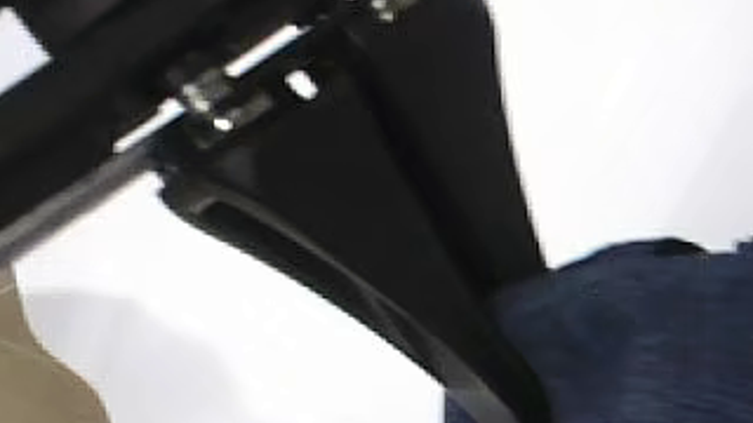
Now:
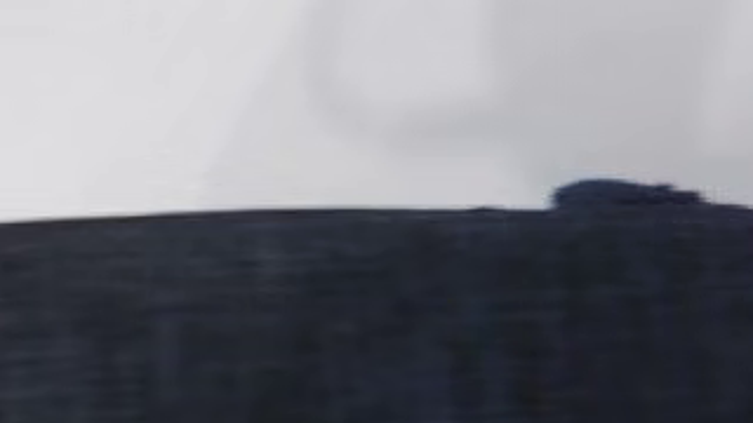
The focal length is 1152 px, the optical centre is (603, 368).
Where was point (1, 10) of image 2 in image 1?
out of view
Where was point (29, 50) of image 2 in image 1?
[552, 11]
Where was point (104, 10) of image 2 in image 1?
out of view
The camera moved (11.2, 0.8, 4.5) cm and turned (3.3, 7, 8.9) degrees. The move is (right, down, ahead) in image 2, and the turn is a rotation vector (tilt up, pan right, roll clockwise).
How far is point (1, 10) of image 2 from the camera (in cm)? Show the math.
Same point in image 1: out of view, so can't triangulate
Depth by eye ≈ 43.6 cm
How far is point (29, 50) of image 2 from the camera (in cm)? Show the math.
Same point in image 1: (552, 11)
Lens distortion: small
Without the rotation = (552, 11) rotated by (-3.3, -7, -8.9) degrees = (362, 100)
Parallax in x = 362 - 29 = 333 px
Pixels from centre = 362 - 603 = -241 px
Depth = (focal length * move right - pixels from centre * move ahead) / parallax = (1152 * 11.2 - (-241) * 4.5) / 333 = (12902.4 - (-1084.5)) / 333 = 13986.9 / 333 = 42.0 cm
